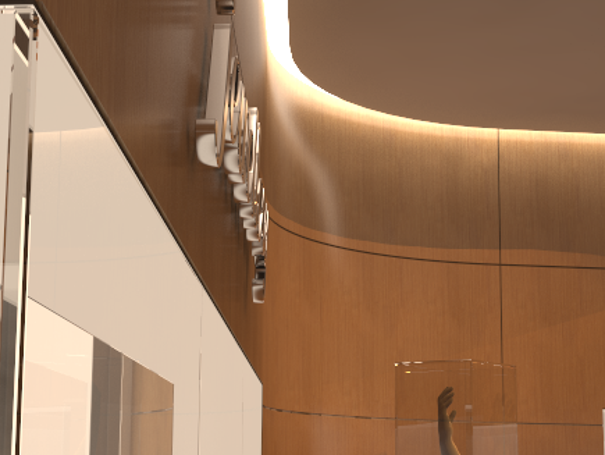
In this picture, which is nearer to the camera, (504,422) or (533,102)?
(504,422)

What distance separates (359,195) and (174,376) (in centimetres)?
453

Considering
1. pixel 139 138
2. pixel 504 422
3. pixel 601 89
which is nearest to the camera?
pixel 139 138

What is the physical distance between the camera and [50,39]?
0.96m

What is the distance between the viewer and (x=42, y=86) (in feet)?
3.05

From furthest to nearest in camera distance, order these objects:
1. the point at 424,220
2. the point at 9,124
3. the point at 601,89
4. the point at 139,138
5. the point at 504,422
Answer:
the point at 424,220, the point at 601,89, the point at 504,422, the point at 139,138, the point at 9,124

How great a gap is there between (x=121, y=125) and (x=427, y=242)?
5324 mm

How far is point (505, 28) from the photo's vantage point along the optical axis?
17.0 ft

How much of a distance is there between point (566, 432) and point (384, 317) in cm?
116

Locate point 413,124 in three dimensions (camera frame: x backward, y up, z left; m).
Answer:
(-6.62, 0.54, -0.58)

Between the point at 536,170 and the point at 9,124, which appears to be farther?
the point at 536,170

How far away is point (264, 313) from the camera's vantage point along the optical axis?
17.1 ft

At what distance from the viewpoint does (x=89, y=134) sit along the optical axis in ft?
3.70

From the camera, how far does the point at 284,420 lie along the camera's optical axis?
218 inches

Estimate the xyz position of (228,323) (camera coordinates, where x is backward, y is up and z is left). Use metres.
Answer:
(-2.97, -0.23, 0.18)

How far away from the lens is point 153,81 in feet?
5.08

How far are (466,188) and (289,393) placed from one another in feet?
5.57

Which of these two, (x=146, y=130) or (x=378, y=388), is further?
(x=378, y=388)

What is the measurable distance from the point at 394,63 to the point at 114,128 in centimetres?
445

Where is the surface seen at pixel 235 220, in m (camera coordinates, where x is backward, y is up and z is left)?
(-3.22, 0.02, 0.18)

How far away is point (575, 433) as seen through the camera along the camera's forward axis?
258 inches

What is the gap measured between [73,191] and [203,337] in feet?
4.30

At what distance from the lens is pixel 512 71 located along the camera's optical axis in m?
5.74
